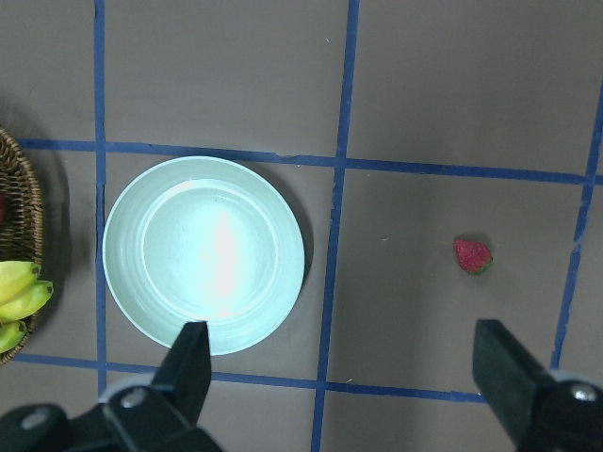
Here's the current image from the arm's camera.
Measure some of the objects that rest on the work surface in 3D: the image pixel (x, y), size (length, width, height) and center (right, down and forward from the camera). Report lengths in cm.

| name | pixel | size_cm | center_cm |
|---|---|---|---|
| red strawberry | [473, 257] | [3.1, 3.0, 2.9] | [16.3, 2.8, 42.0] |

